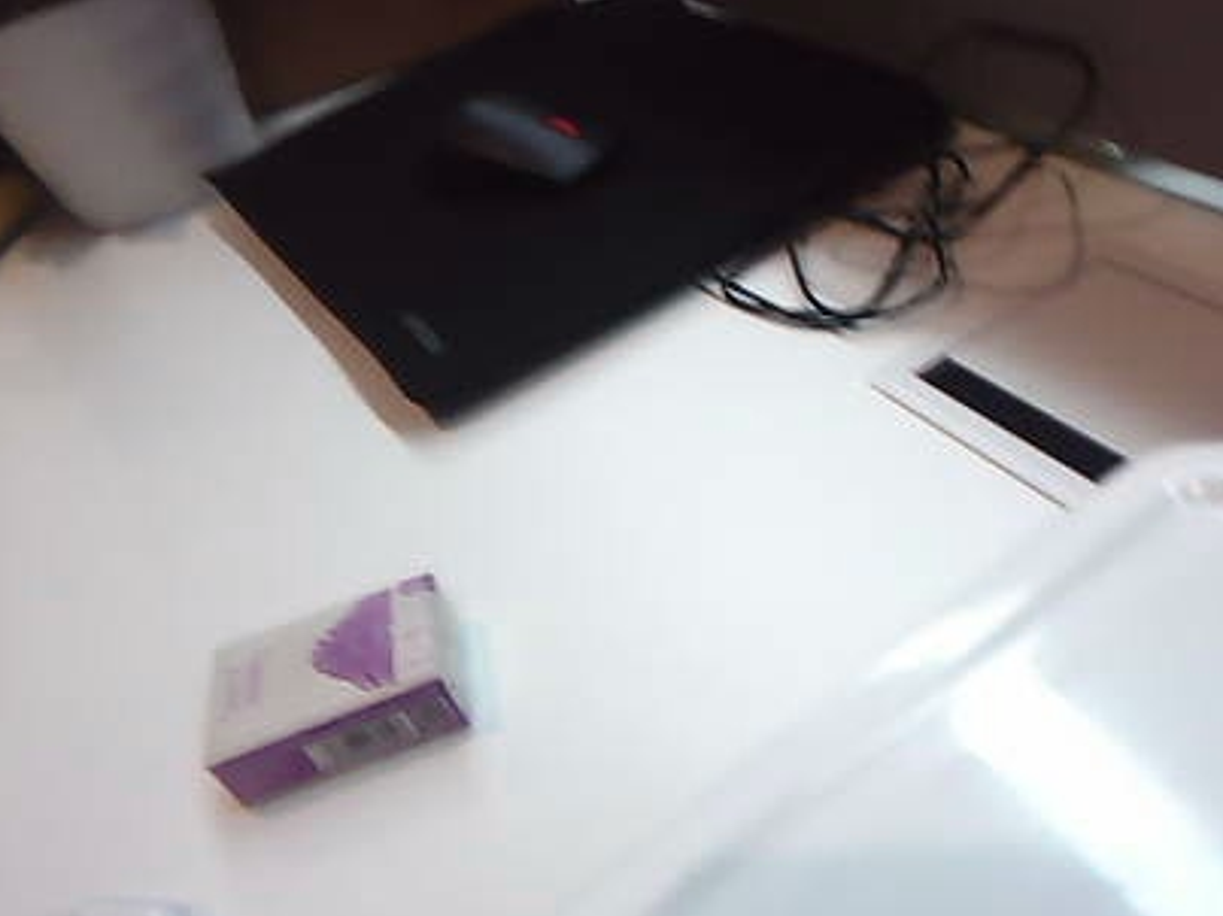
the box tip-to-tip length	0.08 metres
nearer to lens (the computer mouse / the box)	the box
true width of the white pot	0.13 metres
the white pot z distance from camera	0.78 metres
